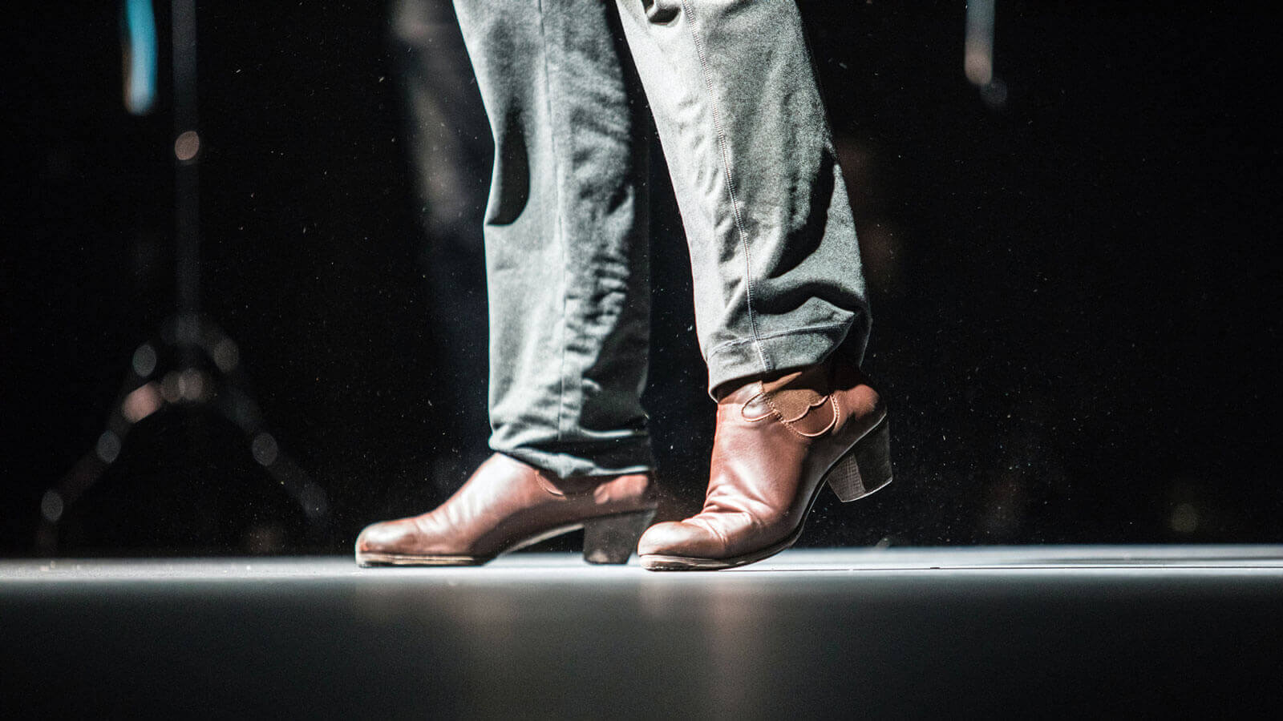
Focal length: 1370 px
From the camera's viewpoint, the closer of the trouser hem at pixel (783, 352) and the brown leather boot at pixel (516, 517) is the trouser hem.
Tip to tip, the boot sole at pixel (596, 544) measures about 0.29 m.
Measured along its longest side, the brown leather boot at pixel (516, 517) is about 0.29 m.
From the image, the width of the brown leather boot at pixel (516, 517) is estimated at 0.09 m.
